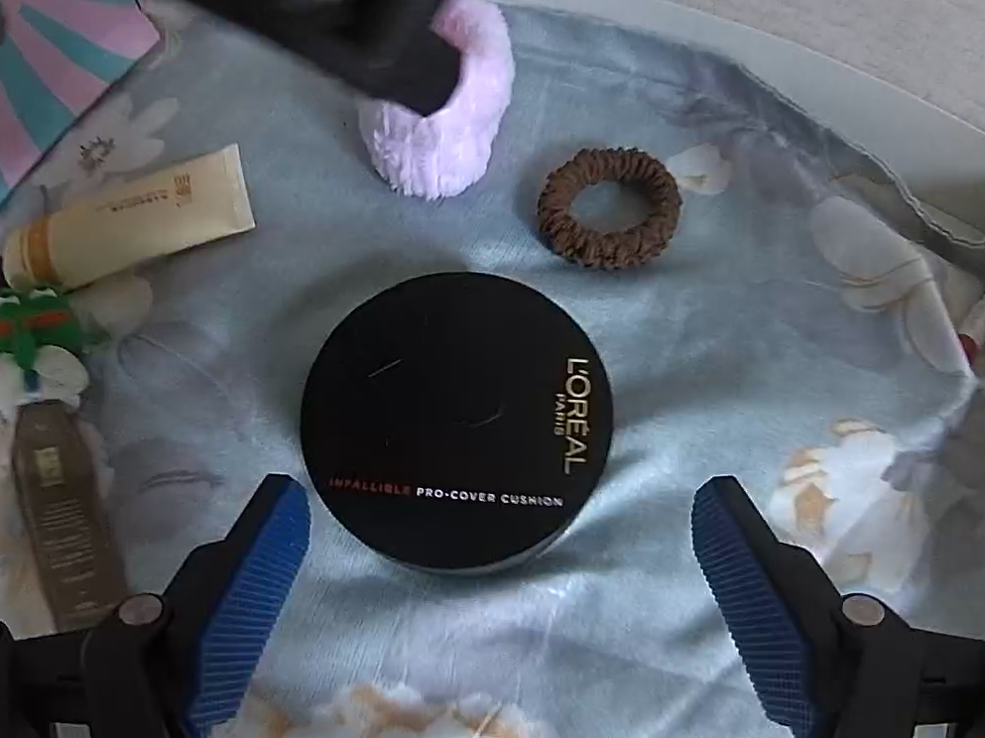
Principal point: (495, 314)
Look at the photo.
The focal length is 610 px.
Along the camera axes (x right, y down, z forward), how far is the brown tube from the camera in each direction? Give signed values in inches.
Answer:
(-4.9, 2.3, 5.4)
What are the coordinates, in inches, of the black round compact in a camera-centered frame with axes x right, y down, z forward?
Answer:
(-0.3, 0.9, 5.4)
